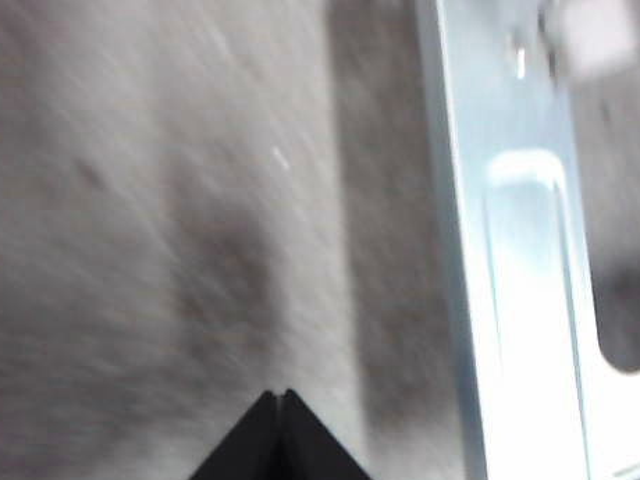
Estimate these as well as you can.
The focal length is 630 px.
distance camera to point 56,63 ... 11.8 cm
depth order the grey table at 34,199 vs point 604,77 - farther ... Point 604,77
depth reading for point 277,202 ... 13.8 cm
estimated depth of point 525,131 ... 15.0 cm
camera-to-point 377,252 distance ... 14.9 cm
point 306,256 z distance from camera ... 14.0 cm
